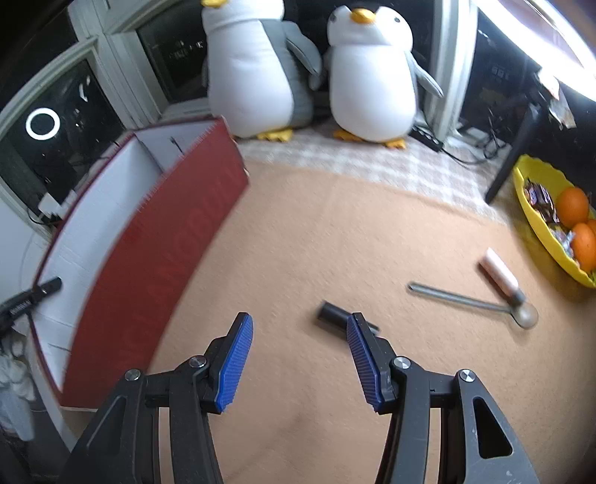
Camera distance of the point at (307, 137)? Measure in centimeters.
31.3 centimeters
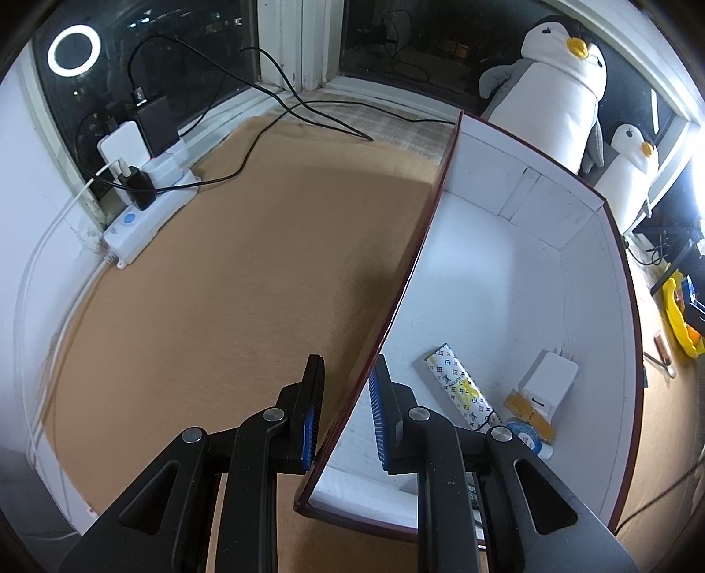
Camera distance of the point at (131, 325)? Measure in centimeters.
18.2 centimeters
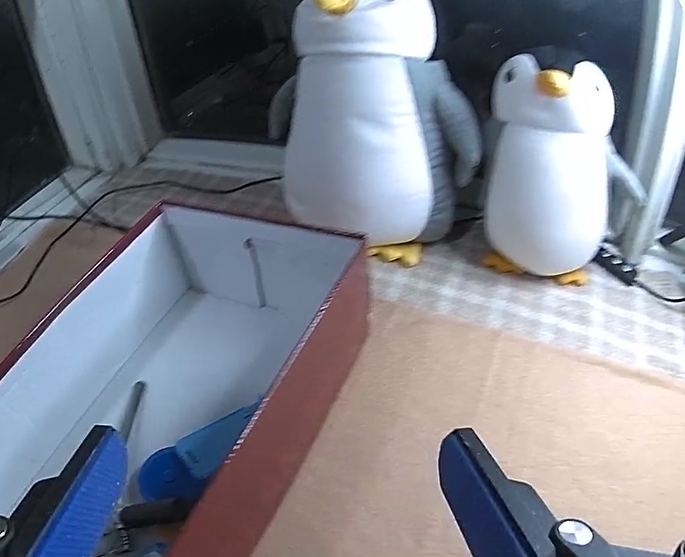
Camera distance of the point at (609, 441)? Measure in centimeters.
30.4 centimeters
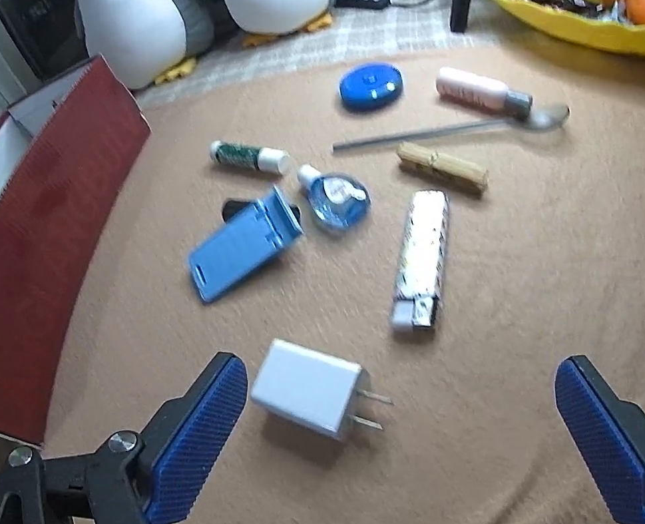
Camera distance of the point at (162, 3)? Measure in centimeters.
36.6 centimeters
